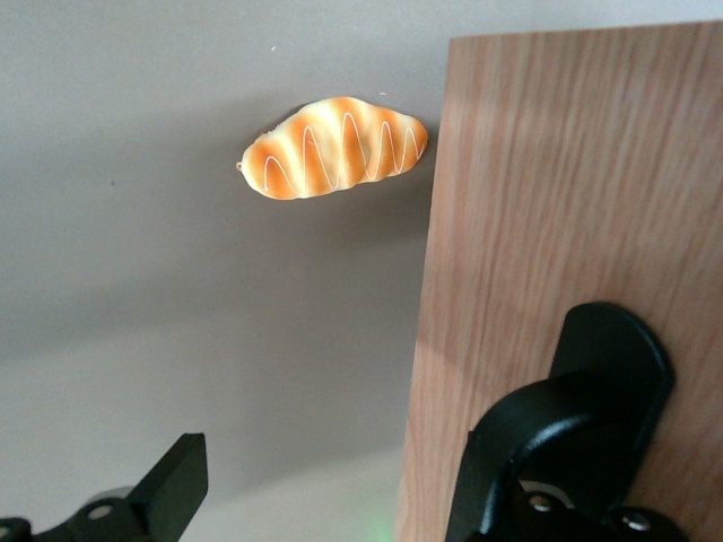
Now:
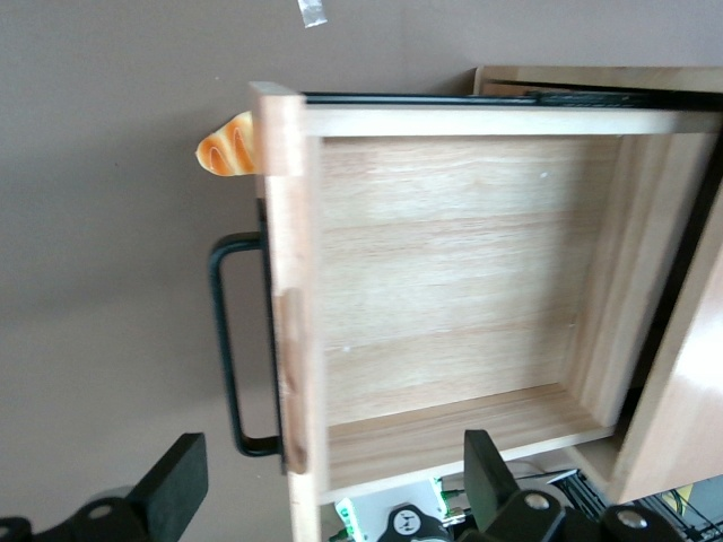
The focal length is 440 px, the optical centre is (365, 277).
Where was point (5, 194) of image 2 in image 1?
out of view
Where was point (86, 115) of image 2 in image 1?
[65, 104]
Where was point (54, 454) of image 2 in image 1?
out of view
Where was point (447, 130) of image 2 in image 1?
out of view
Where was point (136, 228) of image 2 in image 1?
[142, 275]
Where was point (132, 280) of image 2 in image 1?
[136, 349]
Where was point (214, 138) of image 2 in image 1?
[270, 142]
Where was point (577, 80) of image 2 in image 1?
out of view
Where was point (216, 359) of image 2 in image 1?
[250, 442]
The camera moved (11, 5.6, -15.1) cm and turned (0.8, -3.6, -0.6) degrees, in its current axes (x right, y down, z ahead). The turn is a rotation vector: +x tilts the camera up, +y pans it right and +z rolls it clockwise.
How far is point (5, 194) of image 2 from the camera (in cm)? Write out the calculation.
In image 1: out of view, so can't triangulate
Estimated depth ≈ 43.4 cm
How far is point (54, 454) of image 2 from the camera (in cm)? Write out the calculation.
In image 1: out of view, so can't triangulate
Estimated depth ≈ 56.8 cm
